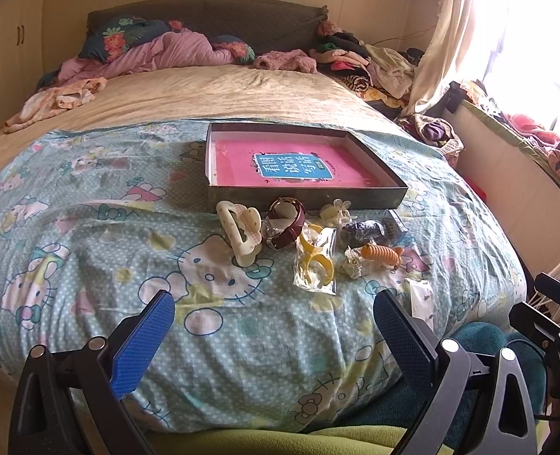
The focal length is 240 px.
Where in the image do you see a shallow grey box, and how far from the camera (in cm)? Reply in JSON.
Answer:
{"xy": [305, 198], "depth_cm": 30.5}

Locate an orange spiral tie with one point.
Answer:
(382, 254)

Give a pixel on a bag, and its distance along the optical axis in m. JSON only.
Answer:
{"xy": [364, 232], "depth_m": 0.290}

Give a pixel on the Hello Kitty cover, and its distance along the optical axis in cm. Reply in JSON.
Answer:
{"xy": [75, 252], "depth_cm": 20.8}

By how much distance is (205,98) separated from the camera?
654 mm

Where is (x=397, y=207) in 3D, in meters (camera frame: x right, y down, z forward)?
(0.195, -0.033, 0.370)

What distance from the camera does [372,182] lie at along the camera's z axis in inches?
16.02

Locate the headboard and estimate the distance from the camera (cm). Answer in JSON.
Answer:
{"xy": [247, 23], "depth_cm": 145.4}

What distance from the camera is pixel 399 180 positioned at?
0.365m

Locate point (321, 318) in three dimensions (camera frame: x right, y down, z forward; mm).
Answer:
(40, 86, 218)

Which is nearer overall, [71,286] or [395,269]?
[71,286]

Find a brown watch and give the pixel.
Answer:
(287,224)

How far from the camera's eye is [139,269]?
0.214 meters

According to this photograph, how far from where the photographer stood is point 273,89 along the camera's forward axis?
2.763 feet

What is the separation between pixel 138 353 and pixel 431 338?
4.25 inches

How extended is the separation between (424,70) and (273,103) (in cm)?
154.4

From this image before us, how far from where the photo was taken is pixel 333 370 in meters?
0.195

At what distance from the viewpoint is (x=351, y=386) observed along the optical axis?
0.199 metres

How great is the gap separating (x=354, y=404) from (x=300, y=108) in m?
0.769

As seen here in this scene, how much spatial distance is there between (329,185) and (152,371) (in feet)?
1.128

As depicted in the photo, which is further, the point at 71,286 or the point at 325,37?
the point at 325,37

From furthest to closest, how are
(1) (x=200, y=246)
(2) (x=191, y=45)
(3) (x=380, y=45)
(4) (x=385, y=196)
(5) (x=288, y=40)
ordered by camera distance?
(3) (x=380, y=45) > (5) (x=288, y=40) > (2) (x=191, y=45) > (4) (x=385, y=196) > (1) (x=200, y=246)

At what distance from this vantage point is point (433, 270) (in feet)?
0.897
